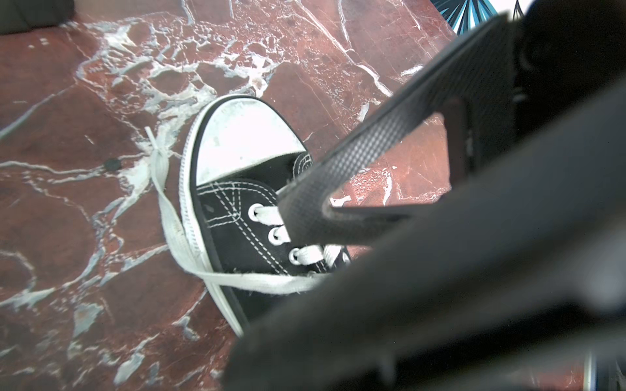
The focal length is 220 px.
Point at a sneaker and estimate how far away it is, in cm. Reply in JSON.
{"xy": [244, 153], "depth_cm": 12.6}
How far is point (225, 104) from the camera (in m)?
0.13
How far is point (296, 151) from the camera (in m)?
0.14
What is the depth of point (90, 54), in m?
0.15
